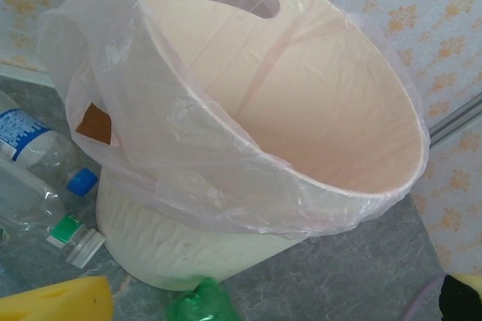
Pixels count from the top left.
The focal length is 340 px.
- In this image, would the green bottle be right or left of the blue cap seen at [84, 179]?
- Right.
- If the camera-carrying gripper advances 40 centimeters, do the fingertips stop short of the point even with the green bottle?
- No.
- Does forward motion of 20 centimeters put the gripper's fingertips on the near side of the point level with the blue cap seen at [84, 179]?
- Yes.
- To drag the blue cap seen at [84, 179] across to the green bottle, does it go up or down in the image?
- Down.
